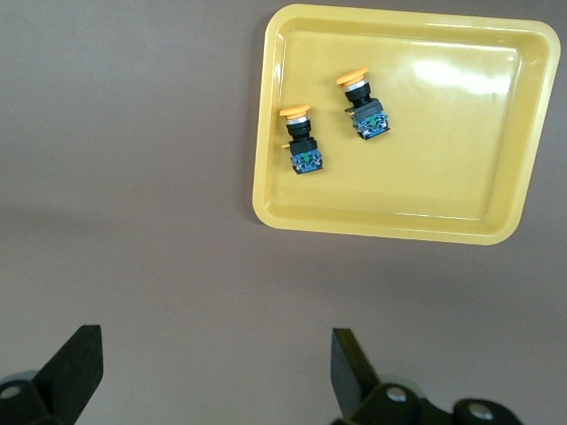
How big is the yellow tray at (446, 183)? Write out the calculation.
True size ≈ 33.5 cm
Edges: (259, 113), (540, 135)
Size in pixels = sqrt((540 - 259)^2 + (135 - 113)^2) = 282 px
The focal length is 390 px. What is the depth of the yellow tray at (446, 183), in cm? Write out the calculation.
Distance from the camera = focal length * true size / size in pixels = 390 * 33.5 / 282 = 46.3 cm
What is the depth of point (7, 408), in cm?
9.9
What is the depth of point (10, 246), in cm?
54.5
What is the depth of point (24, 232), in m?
0.539
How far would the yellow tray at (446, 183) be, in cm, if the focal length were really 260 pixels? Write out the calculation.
Distance from the camera = focal length * true size / size in pixels = 260 * 33.5 / 282 = 30.9 cm
